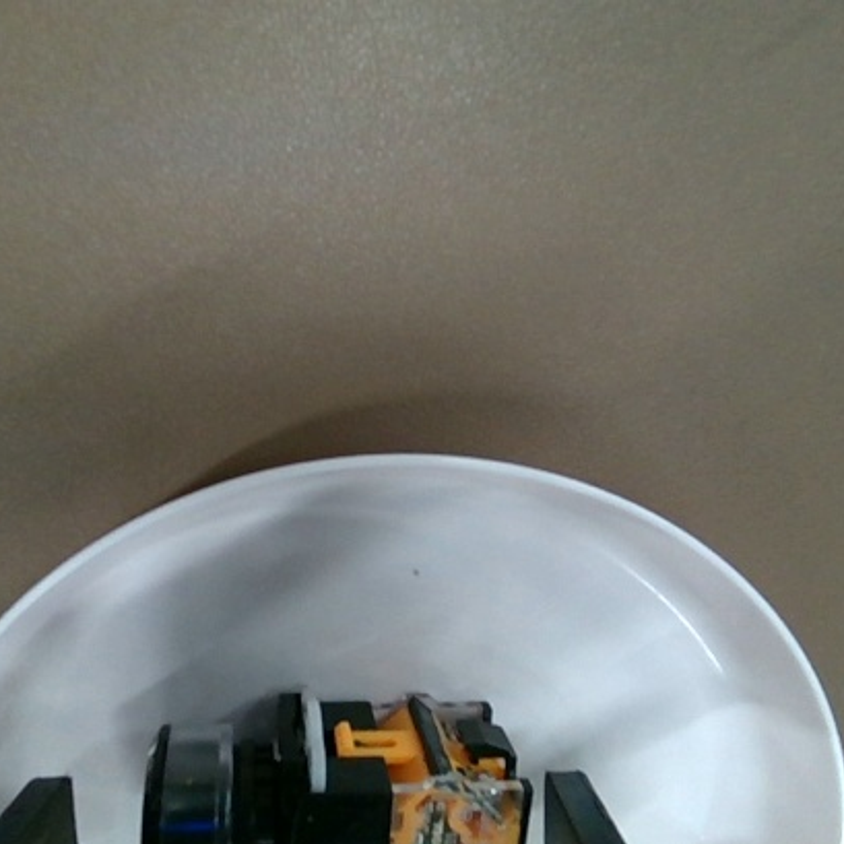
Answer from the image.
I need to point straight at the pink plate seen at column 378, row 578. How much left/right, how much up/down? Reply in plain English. Adjust 14 millimeters right and 46 millimeters up.
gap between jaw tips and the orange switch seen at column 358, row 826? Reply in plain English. The gap is 29 millimeters.
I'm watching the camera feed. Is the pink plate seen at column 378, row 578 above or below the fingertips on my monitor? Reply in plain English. The pink plate seen at column 378, row 578 appears above the fingertips in the frame.
